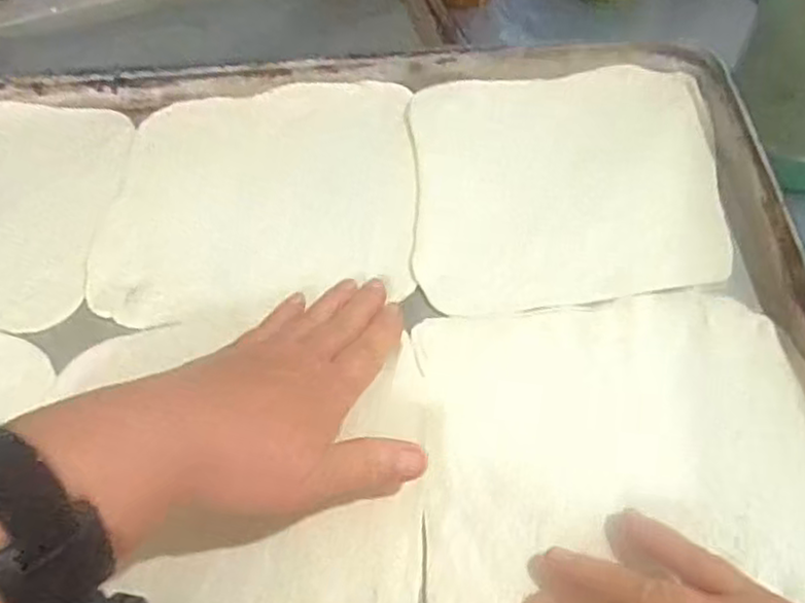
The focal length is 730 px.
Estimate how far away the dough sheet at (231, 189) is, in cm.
45.8
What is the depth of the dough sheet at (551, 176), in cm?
44.6
